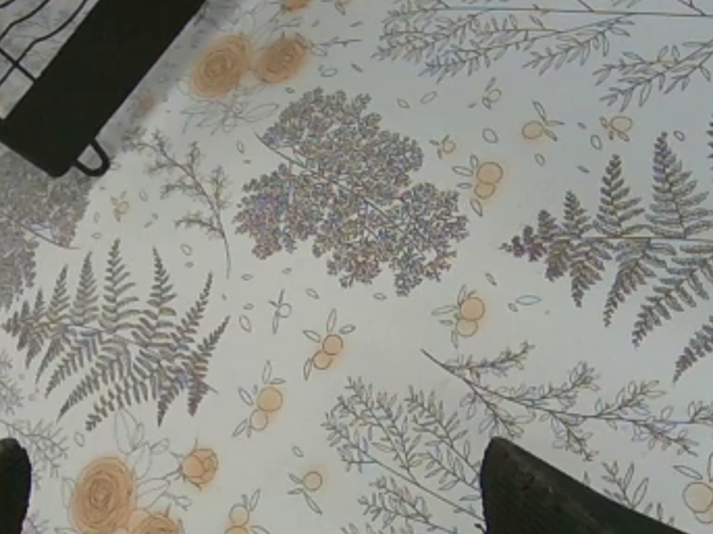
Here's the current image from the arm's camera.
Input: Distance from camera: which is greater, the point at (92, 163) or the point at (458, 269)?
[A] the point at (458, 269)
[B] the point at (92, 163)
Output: B
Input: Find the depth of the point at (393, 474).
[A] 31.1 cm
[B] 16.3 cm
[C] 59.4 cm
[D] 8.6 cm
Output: A
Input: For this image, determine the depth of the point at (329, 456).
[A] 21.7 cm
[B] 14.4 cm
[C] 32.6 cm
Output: C
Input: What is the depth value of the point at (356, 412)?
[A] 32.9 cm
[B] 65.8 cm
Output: A
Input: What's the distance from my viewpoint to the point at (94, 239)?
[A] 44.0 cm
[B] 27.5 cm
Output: A
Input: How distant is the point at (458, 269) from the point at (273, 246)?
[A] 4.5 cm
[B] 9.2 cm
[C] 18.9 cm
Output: B
